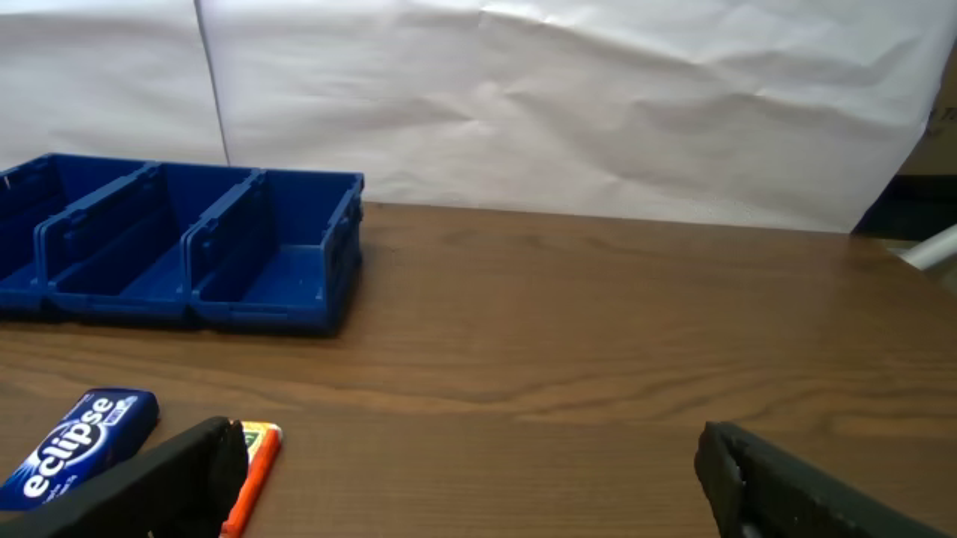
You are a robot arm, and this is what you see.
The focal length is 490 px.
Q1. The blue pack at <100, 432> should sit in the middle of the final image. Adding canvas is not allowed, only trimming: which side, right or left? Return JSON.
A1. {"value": "right"}

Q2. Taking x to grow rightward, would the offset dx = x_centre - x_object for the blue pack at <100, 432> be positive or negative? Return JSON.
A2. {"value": "positive"}

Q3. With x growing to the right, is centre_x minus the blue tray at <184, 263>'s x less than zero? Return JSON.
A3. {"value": "no"}

